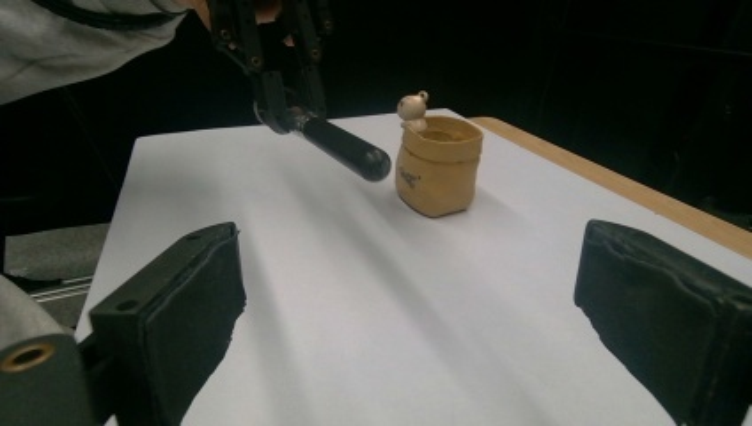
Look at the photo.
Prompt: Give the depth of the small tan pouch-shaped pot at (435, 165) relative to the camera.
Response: 343 mm.

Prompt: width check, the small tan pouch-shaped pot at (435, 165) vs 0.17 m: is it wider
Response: No.

